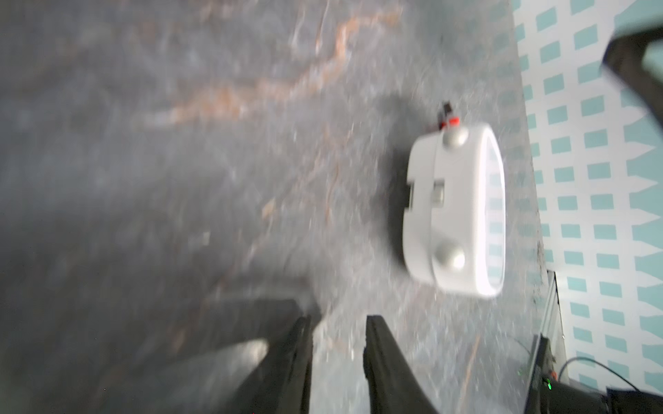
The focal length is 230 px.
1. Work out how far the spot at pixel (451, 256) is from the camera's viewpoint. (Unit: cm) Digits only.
11.0
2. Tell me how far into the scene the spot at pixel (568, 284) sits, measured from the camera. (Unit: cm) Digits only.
53.0
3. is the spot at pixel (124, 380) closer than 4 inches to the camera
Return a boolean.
true
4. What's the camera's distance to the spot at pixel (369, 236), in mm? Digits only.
130
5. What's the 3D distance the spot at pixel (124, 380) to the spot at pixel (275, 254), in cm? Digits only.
5.1
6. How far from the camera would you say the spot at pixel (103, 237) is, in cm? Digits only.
6.1
